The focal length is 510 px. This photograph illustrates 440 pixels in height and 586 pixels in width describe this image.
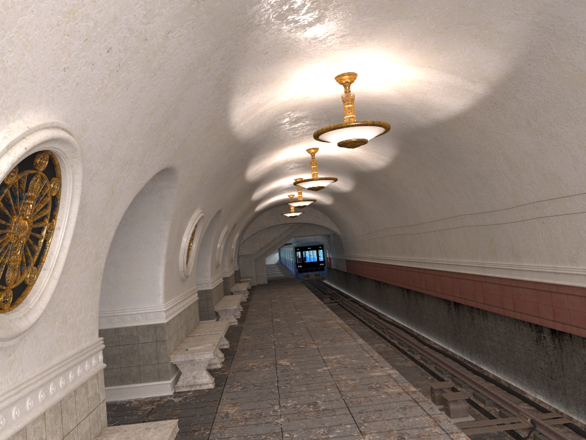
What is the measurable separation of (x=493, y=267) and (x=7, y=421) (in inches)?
327

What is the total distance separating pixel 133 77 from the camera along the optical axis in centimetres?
336

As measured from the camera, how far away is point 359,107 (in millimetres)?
8171

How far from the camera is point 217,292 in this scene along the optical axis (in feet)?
47.2

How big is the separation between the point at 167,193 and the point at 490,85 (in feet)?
13.7

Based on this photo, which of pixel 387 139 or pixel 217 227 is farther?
pixel 217 227

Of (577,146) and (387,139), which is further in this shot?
(387,139)

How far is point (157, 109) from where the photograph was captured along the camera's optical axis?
4.11 metres

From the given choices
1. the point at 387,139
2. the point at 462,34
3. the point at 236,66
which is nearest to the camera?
the point at 236,66

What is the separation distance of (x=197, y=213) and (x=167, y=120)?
4049mm

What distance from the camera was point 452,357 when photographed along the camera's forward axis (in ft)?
37.5

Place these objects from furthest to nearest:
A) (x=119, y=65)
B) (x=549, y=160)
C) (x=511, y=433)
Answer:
(x=511, y=433) > (x=549, y=160) > (x=119, y=65)

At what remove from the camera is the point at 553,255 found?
7.29 metres

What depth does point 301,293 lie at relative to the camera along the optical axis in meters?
20.0

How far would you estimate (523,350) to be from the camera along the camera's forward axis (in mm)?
8671

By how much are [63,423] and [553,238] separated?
6559mm

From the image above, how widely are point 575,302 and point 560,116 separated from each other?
270 centimetres

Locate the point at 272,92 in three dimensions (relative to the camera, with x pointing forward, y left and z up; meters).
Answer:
(6.37, 0.26, 1.60)

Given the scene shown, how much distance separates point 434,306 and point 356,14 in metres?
9.79

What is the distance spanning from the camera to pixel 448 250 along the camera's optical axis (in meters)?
11.4

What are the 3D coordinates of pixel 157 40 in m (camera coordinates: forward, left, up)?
(3.29, 0.88, 1.16)

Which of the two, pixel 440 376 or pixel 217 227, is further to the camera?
pixel 217 227

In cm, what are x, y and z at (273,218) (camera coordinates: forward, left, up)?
(2573, 97, 7)
